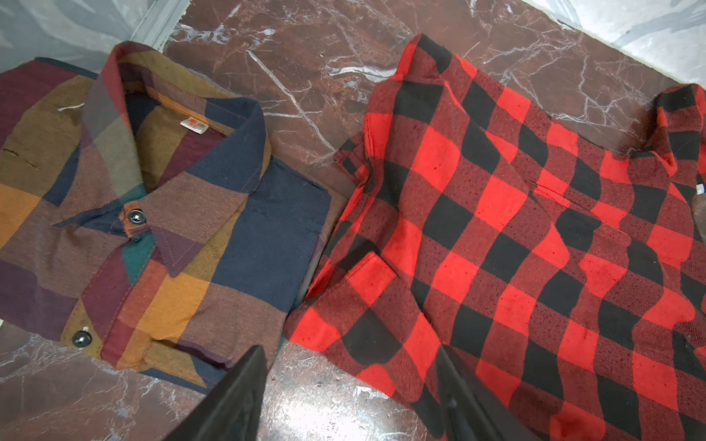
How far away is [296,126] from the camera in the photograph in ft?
0.88

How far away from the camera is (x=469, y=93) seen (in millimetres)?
271

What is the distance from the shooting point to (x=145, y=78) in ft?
0.73

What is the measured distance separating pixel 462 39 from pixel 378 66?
4.70 inches

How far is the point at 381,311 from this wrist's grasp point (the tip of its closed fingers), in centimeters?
13.2

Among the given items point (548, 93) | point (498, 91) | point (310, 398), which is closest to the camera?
point (310, 398)

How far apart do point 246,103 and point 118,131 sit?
10.1 cm

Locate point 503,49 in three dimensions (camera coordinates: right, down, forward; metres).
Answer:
(0.197, -0.206, 0.321)

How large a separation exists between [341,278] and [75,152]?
251 mm

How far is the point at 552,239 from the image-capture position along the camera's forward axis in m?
0.26

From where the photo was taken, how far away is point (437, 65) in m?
0.24

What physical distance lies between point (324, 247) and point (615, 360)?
1.103 ft

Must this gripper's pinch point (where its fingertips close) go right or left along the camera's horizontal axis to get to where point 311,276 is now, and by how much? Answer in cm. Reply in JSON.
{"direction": "left", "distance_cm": 3.6}

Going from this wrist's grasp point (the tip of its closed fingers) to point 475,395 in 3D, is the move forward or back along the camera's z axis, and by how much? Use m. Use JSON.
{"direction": "back", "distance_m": 0.027}

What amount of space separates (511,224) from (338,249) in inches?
7.02

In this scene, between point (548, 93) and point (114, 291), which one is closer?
point (114, 291)

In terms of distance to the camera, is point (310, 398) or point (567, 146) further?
point (567, 146)

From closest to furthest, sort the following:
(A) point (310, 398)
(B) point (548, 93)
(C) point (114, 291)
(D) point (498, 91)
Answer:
(C) point (114, 291)
(A) point (310, 398)
(D) point (498, 91)
(B) point (548, 93)

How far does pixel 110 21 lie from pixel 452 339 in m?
0.50

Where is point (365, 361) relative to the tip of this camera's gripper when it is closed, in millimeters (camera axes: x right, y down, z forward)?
(13, 63, 119)

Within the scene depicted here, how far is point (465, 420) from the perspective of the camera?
0.07 metres

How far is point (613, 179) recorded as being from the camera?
0.986 ft

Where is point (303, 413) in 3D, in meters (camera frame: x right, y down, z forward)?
(-0.045, 0.168, 0.230)

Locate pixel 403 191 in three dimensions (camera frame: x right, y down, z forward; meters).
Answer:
(0.048, -0.024, 0.228)

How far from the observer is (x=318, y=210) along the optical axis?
0.22m

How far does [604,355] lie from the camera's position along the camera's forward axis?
0.27m

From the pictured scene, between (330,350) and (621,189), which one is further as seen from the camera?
(621,189)
